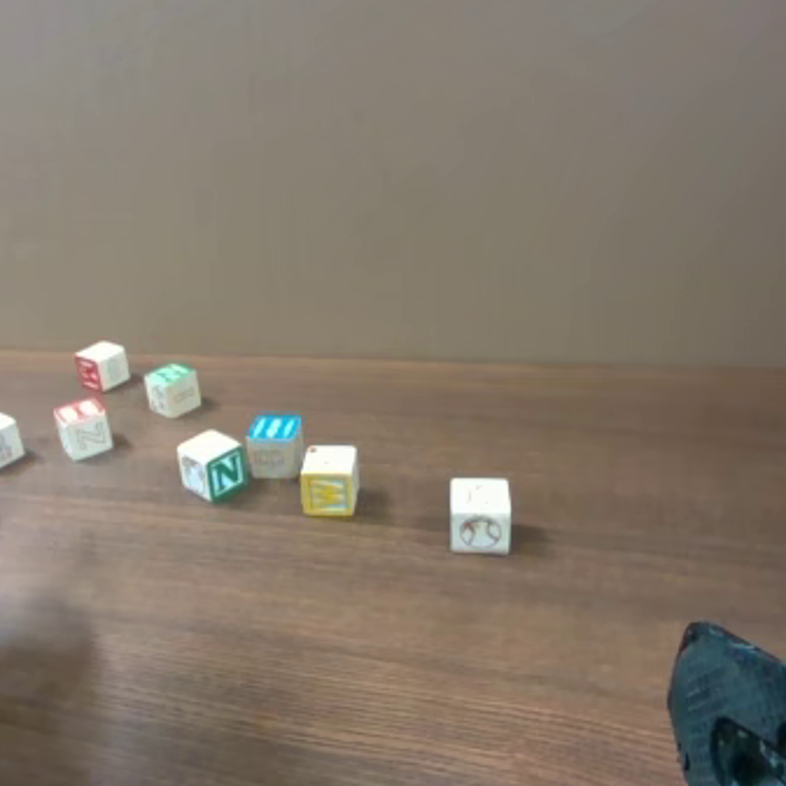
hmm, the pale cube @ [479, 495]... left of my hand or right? right
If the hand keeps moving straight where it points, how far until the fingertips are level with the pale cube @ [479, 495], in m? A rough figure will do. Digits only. 0.27
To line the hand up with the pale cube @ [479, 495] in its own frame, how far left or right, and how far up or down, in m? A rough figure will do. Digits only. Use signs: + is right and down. (0.09, 0.15)
